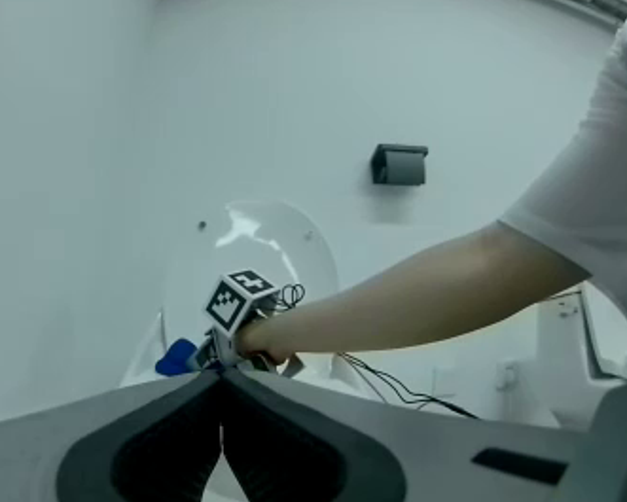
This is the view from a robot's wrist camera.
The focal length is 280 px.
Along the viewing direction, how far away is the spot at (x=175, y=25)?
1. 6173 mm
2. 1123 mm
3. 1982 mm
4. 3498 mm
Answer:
2.
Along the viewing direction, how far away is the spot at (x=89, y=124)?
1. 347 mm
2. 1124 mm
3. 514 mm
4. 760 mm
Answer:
4.
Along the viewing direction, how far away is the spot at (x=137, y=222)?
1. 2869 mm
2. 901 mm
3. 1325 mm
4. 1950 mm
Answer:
2.
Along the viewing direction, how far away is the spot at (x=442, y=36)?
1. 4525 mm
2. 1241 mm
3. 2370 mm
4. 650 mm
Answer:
2.
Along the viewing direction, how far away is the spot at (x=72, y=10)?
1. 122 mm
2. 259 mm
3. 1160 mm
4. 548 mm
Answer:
4.
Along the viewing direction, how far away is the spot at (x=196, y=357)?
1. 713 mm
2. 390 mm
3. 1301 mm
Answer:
2.
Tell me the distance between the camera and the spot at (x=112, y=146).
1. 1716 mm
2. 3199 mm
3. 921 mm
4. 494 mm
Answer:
3.
